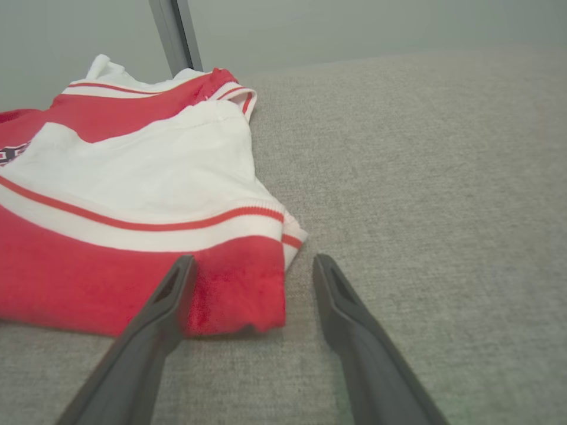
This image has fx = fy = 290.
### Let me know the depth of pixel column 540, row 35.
Somewhere near 0.618 metres.

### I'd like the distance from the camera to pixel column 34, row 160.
Roughly 0.145 metres from the viewpoint.

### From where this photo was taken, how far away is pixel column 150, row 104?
Estimated at 0.218 metres.

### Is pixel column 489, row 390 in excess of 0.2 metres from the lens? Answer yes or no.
No.

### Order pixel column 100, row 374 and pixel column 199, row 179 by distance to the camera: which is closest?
Pixel column 100, row 374 is nearer the lens.

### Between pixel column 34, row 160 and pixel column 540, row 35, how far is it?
roughly 0.845 metres

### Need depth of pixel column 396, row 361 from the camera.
Close to 0.066 metres.

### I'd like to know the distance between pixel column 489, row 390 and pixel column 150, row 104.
Straight line: 0.248 metres.

